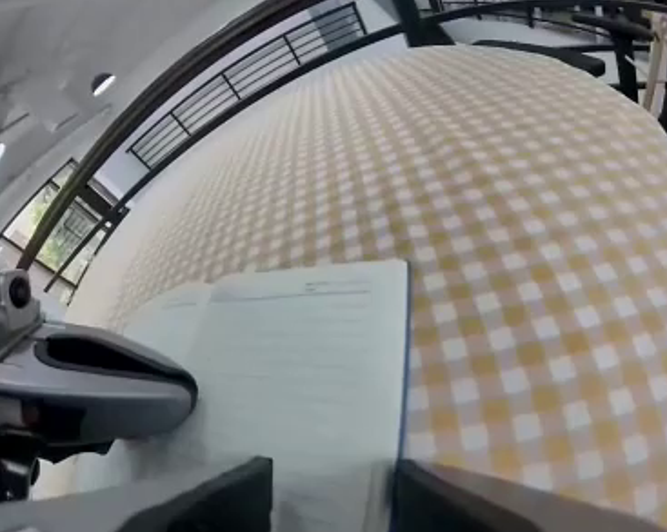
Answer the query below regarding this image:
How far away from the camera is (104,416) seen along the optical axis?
0.099m

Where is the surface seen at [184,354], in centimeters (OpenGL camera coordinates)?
(-11.6, -6.5, -18.7)

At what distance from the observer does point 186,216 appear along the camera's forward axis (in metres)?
0.379

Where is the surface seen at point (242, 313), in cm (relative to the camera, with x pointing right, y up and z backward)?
(-6.5, -3.2, -18.7)

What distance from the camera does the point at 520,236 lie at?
0.136 meters

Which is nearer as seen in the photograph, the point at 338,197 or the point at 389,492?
the point at 389,492

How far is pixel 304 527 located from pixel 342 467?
1.30 inches

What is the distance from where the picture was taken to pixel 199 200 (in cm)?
39.6

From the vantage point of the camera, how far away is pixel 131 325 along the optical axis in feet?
0.855

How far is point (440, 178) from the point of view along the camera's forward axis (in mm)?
191

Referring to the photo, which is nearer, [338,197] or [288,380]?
[288,380]

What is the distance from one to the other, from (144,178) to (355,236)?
3.835 feet

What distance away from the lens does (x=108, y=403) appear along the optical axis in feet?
0.332

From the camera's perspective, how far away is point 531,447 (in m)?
0.075

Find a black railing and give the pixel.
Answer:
(289,8)

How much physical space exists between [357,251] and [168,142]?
26.329 feet

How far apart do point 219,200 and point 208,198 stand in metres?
0.042

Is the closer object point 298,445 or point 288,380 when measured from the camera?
point 298,445
